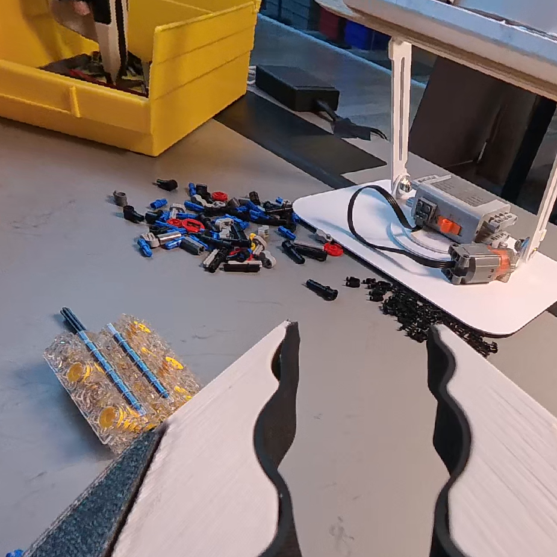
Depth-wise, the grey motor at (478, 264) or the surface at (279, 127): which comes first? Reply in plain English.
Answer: Between the grey motor at (478, 264) and the surface at (279, 127), the lens is nearest to the grey motor at (478, 264).
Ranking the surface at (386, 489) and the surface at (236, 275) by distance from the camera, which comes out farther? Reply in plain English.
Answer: Between the surface at (386, 489) and the surface at (236, 275), the more distant from the lens is the surface at (236, 275).
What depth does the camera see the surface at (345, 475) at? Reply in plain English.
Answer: Looking through the camera, the surface at (345, 475) is about 21.6 cm away.
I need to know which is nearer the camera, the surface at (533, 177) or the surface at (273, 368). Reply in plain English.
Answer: In the depth comparison of the surface at (533, 177) and the surface at (273, 368), the closer one is the surface at (273, 368).
